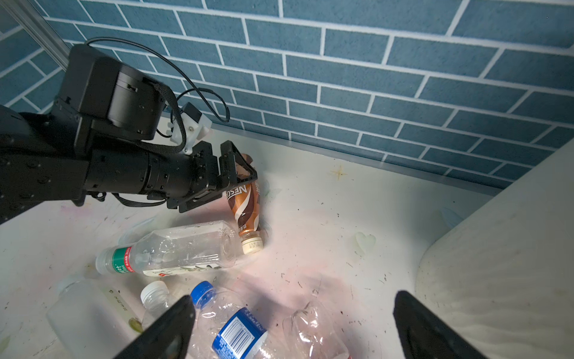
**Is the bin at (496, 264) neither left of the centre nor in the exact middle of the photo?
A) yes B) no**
A

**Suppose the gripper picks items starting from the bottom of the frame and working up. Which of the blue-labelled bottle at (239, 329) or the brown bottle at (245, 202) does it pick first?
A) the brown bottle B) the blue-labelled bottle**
B

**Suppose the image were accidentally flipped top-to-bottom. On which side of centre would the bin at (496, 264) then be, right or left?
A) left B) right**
B

